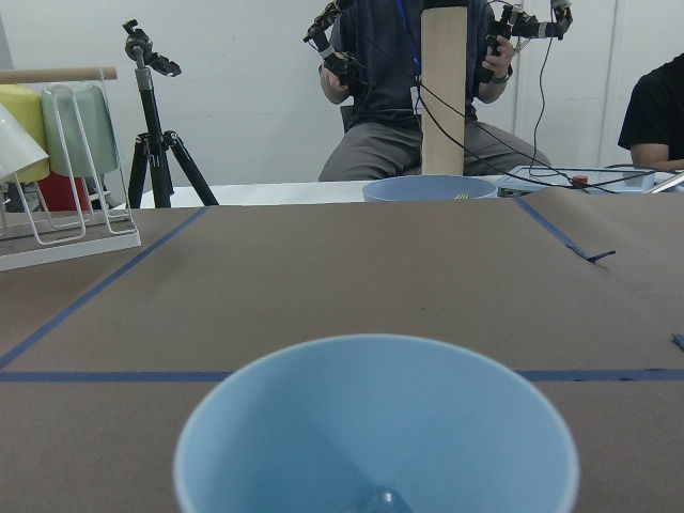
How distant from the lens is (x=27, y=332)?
13.31 inches

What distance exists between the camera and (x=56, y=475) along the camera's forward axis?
212mm

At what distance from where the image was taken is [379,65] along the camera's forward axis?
154.1cm

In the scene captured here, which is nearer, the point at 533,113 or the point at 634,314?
the point at 634,314

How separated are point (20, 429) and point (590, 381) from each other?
0.287m

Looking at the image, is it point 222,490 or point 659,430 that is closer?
point 222,490

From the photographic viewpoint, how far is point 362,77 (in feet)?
5.133

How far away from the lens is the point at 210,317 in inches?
13.70

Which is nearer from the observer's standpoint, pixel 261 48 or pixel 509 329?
pixel 509 329

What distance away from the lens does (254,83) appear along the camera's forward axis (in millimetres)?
2354

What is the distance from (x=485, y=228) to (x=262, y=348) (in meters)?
0.302

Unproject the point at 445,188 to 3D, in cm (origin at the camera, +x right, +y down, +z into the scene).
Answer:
(16.6, -11.4, 80.3)

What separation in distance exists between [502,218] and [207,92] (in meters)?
2.131

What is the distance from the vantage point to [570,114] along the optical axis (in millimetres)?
2378

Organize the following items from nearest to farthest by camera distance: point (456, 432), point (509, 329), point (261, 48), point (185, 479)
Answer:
point (185, 479) → point (456, 432) → point (509, 329) → point (261, 48)

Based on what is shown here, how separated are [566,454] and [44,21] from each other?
2816mm

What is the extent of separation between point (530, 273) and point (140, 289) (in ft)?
1.029

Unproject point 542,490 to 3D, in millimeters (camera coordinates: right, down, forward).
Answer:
(40, 46, 99)

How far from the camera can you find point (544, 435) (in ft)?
0.344

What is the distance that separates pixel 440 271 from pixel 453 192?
419mm

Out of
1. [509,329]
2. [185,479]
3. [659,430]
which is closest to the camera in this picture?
[185,479]

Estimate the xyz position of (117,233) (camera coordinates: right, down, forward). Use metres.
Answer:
(-0.236, -0.027, 0.521)

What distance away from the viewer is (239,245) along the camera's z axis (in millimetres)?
499
